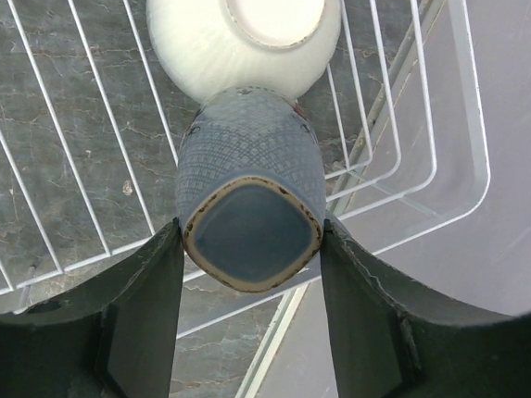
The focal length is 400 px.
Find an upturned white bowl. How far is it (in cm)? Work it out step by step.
Location: (191, 36)
Endpoints: (148, 33), (339, 33)
Apparent size = 339 − 148 = 191 px
Actual size ≈ 10.8 cm
Depth = focal length × actual size / apparent size = 400 × 10.8 / 191 = 22.6 cm
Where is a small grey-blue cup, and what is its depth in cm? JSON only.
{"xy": [250, 198], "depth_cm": 12.8}
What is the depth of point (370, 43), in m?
0.315
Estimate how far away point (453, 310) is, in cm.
7.0
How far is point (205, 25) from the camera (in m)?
0.202
